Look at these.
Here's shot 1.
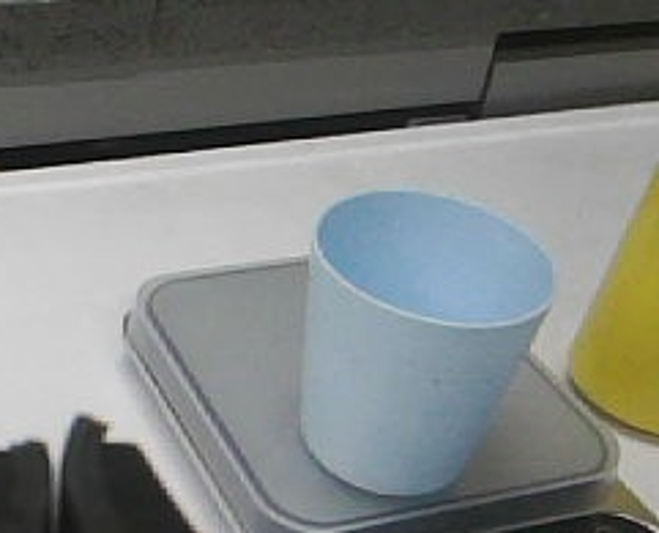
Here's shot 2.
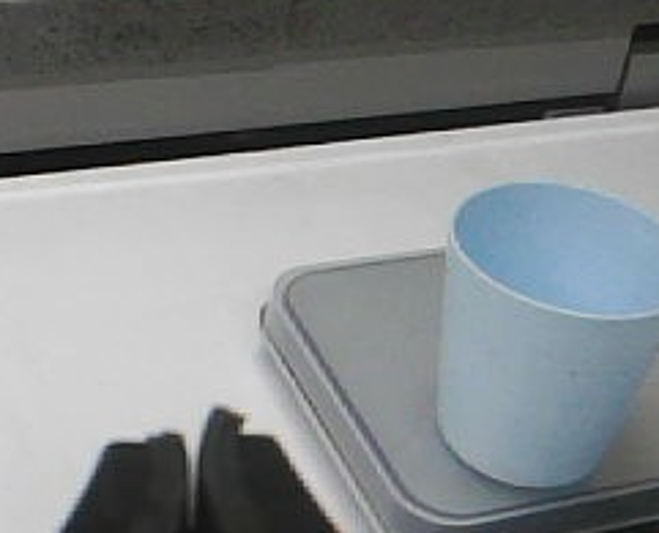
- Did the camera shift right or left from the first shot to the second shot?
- Left.
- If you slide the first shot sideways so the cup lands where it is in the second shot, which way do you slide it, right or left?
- Right.
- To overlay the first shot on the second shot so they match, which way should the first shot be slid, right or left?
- Right.
